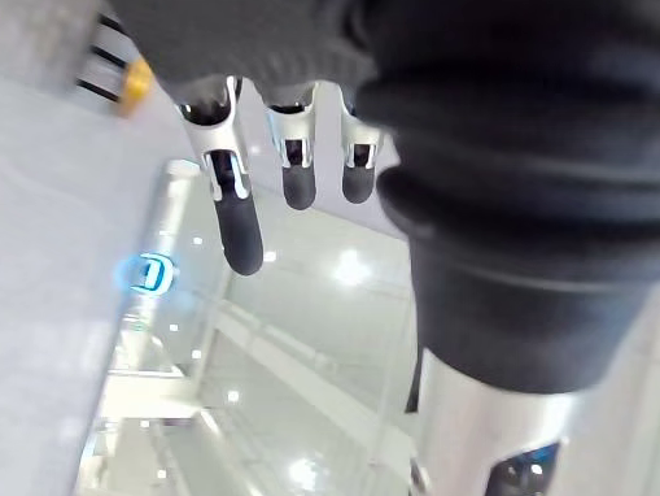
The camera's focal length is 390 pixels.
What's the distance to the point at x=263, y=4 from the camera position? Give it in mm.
77
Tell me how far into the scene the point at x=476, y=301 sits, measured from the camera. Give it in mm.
66
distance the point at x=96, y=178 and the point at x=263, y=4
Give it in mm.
377
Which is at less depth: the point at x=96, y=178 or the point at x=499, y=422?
point at x=499, y=422
